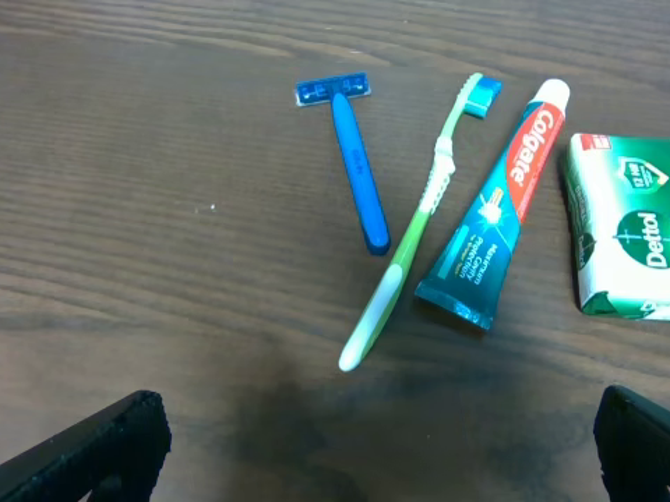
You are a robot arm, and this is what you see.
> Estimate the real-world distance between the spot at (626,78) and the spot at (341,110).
6.9 in
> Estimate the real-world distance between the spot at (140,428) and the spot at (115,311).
5.1 in
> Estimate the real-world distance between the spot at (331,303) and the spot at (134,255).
3.8 in
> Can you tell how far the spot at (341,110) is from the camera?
9.5 in
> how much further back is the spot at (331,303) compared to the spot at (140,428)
4.4 in
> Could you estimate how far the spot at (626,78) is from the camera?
10.2 in
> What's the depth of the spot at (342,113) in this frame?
9.4 in
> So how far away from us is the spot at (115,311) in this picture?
8.0 in
